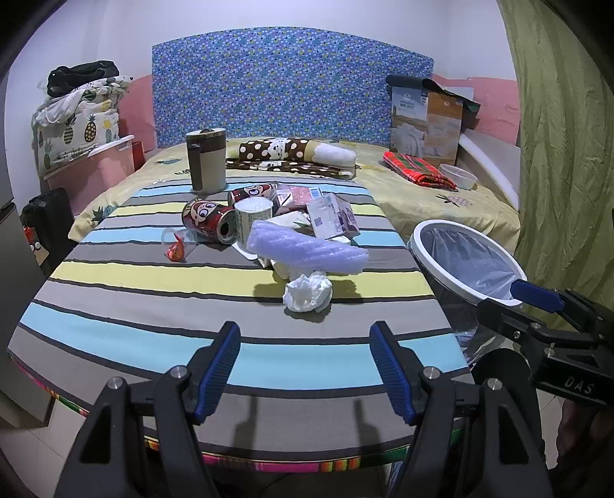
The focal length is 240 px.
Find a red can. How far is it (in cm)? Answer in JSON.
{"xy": [214, 220], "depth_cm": 28.5}
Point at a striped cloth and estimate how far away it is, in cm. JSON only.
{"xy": [303, 403], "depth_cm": 15.6}
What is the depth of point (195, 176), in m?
0.40
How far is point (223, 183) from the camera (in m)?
0.47
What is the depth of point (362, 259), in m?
0.22
